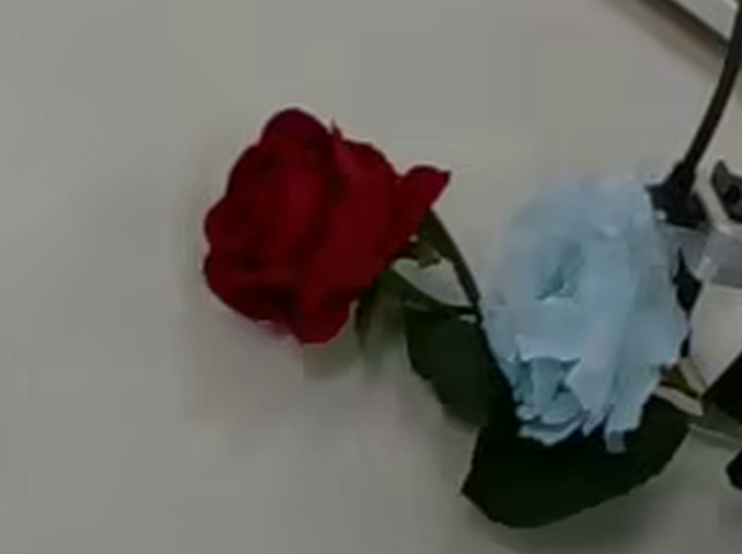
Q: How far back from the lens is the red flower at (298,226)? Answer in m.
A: Around 0.404 m.
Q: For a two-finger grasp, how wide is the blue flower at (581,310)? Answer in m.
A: Around 0.078 m.
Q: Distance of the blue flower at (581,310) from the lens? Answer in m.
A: Around 0.420 m.
